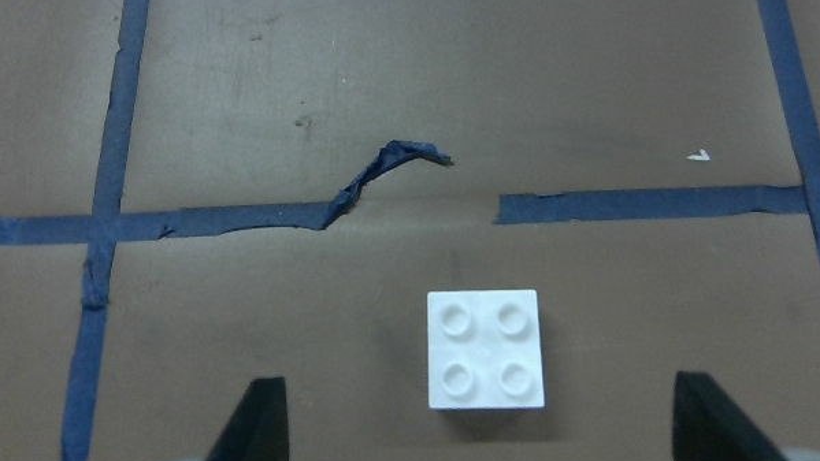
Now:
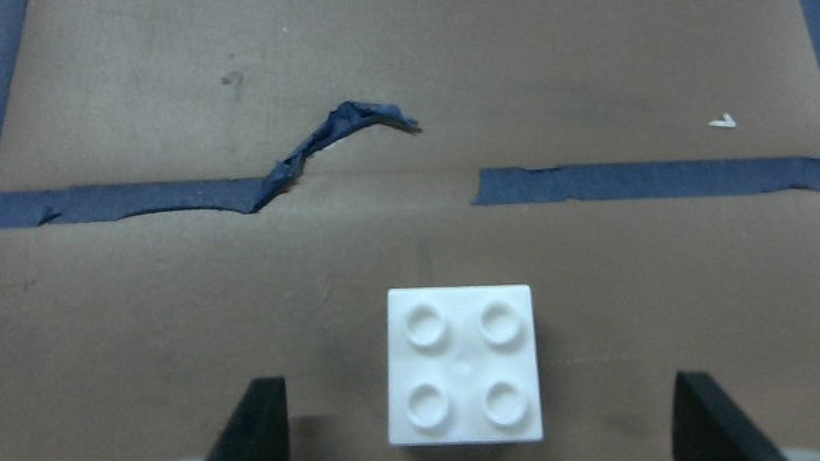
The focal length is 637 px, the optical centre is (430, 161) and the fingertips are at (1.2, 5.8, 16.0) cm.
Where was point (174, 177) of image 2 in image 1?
[260, 201]
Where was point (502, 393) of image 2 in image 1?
[513, 371]
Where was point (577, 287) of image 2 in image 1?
[576, 291]
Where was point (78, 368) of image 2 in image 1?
[193, 349]
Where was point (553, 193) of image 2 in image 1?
[559, 215]
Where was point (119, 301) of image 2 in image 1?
[222, 298]
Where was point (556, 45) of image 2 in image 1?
[564, 92]
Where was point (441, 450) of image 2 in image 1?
[469, 414]
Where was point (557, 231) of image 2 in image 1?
[561, 246]
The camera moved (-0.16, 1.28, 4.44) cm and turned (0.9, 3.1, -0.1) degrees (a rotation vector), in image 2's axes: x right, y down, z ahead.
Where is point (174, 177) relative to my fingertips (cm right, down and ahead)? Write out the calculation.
Match in image 1: (260, 201)
Lens distortion: small
With the camera's turn undone = (260, 201) rotated by (-0.9, -3.1, 0.1) degrees = (222, 211)
Parallax in x = 222 − 174 = 48 px
Pixels from centre = 222 − 430 = -208 px
Depth = (focal length × move right − pixels from centre × move ahead) / parallax = (637 × (-0.16) − (-208) × 4.44) / 48 = (-101.92 − (-923.52)) / 48 = 821.6 / 48 = 17.1 cm
Right of the camera = (x − centre x) × depth / focal length = (174 − 430) × 17.1 / 637 = -6.9 cm
Down from the camera = (y − centre y) × depth / focal length = (177 − 161) × 17.1 / 637 = 0.4 cm
Offset = (right, down, depth) − fingertips = (-6.9, 0.4, 17.1) − (1.2, 5.8, 16.0) = (-8.1, -5.4, 1.1) cm
Is that point where the fingertips would close? no
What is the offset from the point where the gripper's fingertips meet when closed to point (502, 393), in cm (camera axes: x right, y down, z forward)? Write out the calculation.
Match in image 1: (513, 371)
Lens distortion: small
With the camera's turn undone = (513, 371) rotated by (-0.9, -3.1, 0.1) degrees = (478, 381)
Parallax in x = 478 − 502 = -24 px
Pixels from centre = 478 − 430 = 48 px
Depth = (focal length × move right − pixels from centre × move ahead) / parallax = (637 × (-0.16) − 48 × 4.44) / (-24) = (-101.92 − 213.12) / (-24) = -315.04 / (-24) = 13.1 cm
Right of the camera = (x − centre x) × depth / focal length = (502 − 430) × 13.1 / 637 = 1.5 cm
Down from the camera = (y − centre y) × depth / focal length = (393 − 161) × 13.1 / 637 = 4.8 cm
Offset = (right, down, depth) − fingertips = (1.5, 4.8, 13.1) − (1.2, 5.8, 16.0) = (0.3, -1.0, -2.9) cm
Is that point where the fingertips would close? maybe
